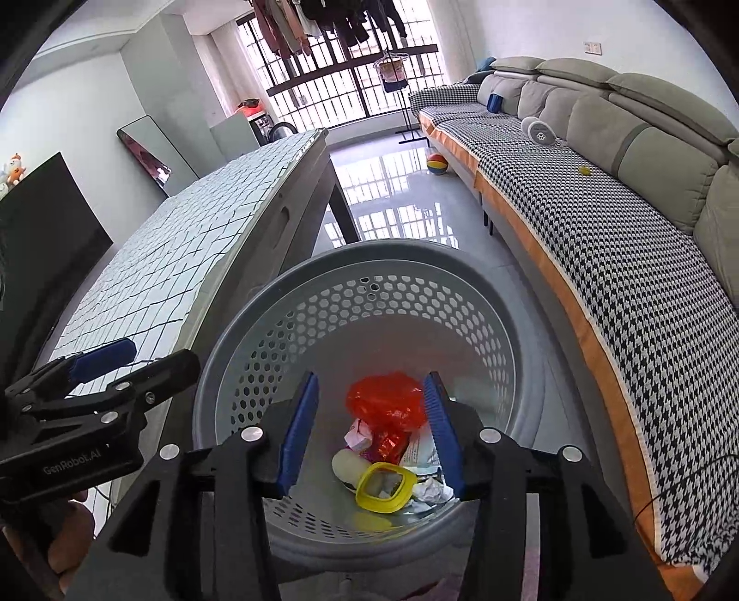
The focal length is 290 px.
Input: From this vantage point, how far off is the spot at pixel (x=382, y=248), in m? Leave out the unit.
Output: 0.254
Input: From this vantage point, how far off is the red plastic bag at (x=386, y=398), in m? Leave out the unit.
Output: 0.332
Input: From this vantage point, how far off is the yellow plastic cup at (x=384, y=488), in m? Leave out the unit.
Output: 0.315
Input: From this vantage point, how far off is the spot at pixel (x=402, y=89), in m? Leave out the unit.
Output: 2.521
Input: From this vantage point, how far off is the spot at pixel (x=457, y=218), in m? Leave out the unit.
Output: 1.488
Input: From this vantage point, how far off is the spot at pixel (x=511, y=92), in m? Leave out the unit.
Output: 1.340
